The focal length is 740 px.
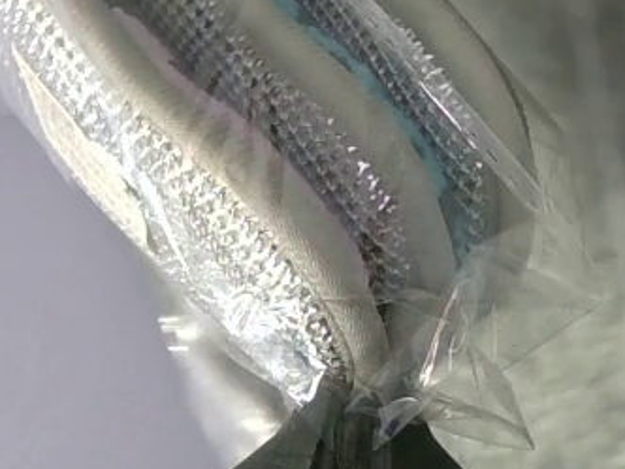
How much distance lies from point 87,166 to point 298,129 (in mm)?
39

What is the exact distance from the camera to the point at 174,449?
0.826 metres

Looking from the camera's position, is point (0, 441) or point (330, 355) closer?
point (330, 355)

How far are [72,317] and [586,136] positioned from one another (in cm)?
75.5

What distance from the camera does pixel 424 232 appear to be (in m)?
0.116

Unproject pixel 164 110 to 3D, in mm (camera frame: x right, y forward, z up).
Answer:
(-22, 116, 19)

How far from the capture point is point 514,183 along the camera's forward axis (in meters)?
0.123

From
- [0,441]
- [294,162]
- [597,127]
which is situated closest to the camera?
[294,162]

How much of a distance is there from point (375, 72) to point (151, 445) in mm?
770

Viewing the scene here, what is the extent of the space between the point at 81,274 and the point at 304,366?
0.788 m

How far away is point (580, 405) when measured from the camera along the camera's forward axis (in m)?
0.215

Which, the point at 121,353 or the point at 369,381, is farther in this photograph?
the point at 121,353

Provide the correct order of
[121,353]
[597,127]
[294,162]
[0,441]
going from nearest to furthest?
[294,162] < [597,127] < [0,441] < [121,353]

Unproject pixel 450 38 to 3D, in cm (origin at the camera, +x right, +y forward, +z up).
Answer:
(2.3, 12.4, 3.2)

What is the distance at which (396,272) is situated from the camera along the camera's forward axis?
0.117m

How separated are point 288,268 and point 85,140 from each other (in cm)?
4.0

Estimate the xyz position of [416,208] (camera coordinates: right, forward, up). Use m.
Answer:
(0.017, 0.116, 0.004)

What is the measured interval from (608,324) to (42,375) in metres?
0.738

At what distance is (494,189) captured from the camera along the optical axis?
12.1 centimetres

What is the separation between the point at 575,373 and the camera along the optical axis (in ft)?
0.699

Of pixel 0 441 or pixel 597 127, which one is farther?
pixel 0 441

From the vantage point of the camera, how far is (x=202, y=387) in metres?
0.432

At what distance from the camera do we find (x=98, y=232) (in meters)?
0.886
